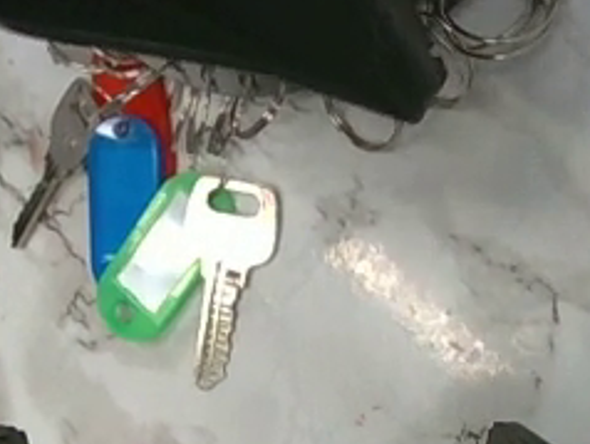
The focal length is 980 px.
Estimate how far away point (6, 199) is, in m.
0.29
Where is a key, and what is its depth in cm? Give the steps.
Pixel: (73, 125)
Opposite edges: (36, 228), (88, 83)
Size in the image = √((88 − 36)² + (228 − 83)²) = 154 px
Real size ≈ 4.4 cm
Distance = focal length × real size / size in the image = 980 × 4.4 / 154 = 28.0 cm
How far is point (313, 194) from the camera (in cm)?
22.9
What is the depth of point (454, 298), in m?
0.21
